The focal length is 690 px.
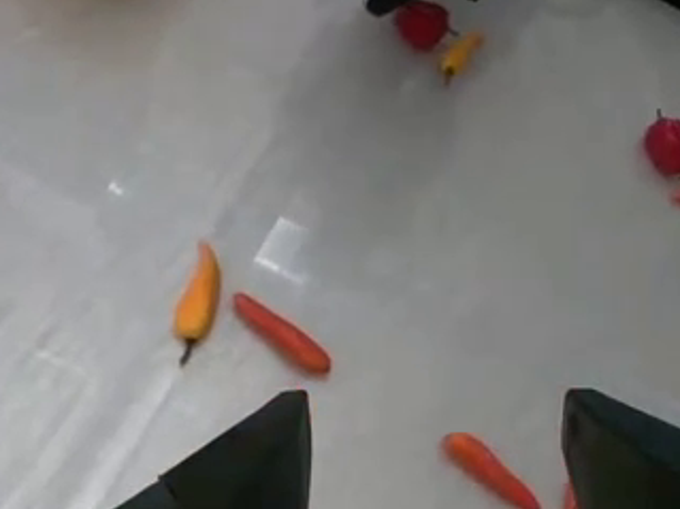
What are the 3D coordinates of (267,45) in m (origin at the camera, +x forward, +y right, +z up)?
(0.438, -0.044, 0.127)

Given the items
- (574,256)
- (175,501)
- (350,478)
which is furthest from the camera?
(574,256)

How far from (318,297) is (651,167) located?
0.840 ft

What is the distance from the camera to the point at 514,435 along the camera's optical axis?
0.344 m

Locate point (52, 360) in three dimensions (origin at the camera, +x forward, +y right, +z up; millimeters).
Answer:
(316, -130, -49)

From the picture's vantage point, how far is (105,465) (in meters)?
0.298

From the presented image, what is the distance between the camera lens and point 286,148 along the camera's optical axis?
40.3 centimetres

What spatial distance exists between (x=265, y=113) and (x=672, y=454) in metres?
0.359

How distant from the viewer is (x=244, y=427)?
0.090 meters

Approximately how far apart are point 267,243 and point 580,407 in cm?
28.4

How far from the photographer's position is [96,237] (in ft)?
1.149

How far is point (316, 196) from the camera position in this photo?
0.391 meters

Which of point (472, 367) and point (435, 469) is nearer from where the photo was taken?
point (435, 469)

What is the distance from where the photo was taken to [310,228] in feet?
1.244

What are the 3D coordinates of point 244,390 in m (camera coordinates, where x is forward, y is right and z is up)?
(0.327, -0.045, -0.065)

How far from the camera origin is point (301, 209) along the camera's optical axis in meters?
0.384

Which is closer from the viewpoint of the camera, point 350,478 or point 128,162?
point 350,478

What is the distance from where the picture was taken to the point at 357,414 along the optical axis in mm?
332

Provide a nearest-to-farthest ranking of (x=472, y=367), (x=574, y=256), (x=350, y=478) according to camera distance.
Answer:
(x=350, y=478) < (x=472, y=367) < (x=574, y=256)

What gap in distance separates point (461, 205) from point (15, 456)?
266 millimetres

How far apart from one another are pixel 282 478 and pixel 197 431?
0.242m

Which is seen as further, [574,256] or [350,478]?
[574,256]

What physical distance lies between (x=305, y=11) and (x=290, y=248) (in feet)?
0.580
